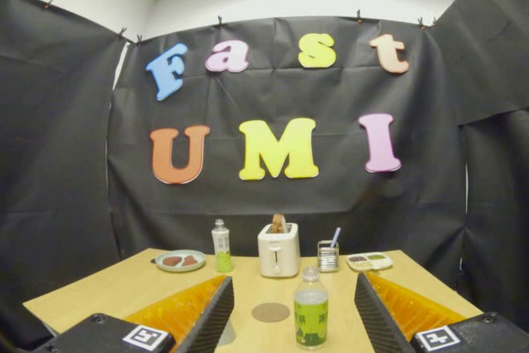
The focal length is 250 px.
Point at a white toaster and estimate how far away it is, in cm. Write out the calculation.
Position in the image: (279, 250)
Opposite edges: (259, 252), (299, 248)
Size in pixels = √((299 - 259)² + (252 - 248)²) = 40 px
True size ≈ 12.5 cm
Depth = focal length × true size / size in pixels = 250 × 12.5 / 40 = 78.1 cm
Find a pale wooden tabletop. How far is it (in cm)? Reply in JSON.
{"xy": [107, 291], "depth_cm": 47.0}
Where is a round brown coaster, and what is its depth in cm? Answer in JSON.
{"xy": [270, 312], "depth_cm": 50.3}
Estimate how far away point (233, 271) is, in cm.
78.6
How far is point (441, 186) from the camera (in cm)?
99.4
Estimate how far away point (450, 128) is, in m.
1.004
